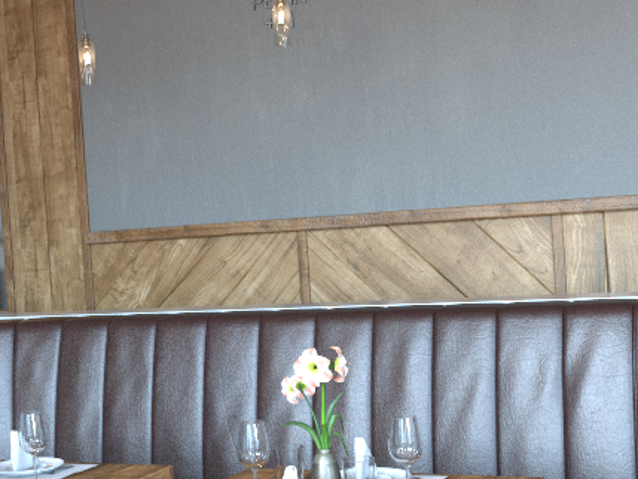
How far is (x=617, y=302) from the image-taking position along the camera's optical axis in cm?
431

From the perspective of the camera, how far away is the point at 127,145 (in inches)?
292

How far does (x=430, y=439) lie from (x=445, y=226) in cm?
243

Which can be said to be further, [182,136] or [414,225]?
[182,136]

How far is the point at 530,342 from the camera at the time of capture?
14.3 ft

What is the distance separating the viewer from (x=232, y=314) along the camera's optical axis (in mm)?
4814

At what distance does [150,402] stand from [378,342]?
909mm

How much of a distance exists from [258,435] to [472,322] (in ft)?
4.45

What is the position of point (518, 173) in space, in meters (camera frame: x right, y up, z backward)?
(0.96, 0.32, -6.60)

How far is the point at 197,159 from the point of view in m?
7.25

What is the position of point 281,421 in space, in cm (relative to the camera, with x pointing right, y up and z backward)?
(-13, -64, -463)

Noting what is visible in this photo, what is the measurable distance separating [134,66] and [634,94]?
2.70m

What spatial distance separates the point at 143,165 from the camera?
24.2ft

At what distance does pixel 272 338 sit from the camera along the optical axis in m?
4.70

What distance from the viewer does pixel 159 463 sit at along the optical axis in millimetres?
4797

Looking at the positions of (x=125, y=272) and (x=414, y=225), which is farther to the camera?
(x=125, y=272)

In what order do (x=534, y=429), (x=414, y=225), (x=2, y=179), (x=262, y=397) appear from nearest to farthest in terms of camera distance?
1. (x=534, y=429)
2. (x=262, y=397)
3. (x=414, y=225)
4. (x=2, y=179)

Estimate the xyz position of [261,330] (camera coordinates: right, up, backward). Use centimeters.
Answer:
(-21, -33, -474)

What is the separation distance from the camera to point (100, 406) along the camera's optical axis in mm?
4922

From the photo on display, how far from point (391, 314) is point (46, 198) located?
361cm

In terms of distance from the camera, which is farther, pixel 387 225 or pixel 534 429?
pixel 387 225

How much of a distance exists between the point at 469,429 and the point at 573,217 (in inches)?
92.8

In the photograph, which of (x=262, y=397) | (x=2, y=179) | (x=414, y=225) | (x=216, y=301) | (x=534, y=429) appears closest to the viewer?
(x=534, y=429)
